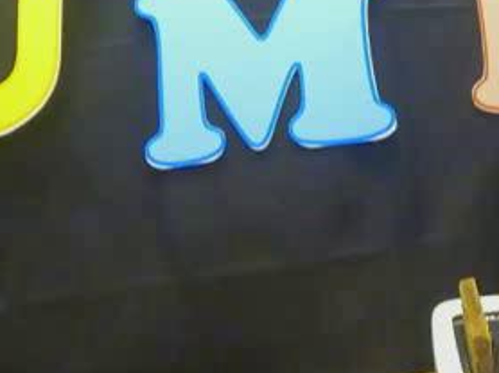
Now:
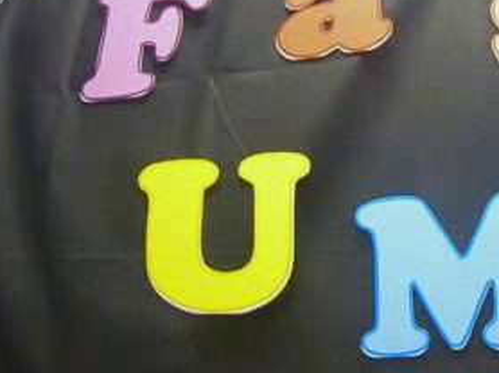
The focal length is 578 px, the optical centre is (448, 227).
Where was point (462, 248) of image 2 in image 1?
[261, 29]
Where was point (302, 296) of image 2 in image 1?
[73, 104]
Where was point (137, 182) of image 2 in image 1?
out of view
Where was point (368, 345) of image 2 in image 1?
[153, 153]
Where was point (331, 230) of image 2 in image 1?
[106, 23]
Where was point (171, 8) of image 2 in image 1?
out of view
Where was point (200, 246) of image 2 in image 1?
out of view
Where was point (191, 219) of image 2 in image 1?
out of view
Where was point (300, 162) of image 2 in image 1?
out of view
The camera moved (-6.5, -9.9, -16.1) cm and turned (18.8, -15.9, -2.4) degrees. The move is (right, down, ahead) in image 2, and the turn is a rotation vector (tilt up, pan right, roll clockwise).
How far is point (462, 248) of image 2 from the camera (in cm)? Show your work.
Match in image 1: (261, 29)
Lens distortion: too large to triangulate
Depth: about 106.4 cm
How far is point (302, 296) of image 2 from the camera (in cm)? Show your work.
Match in image 1: (73, 104)
Lens distortion: too large to triangulate
Depth: about 101.6 cm
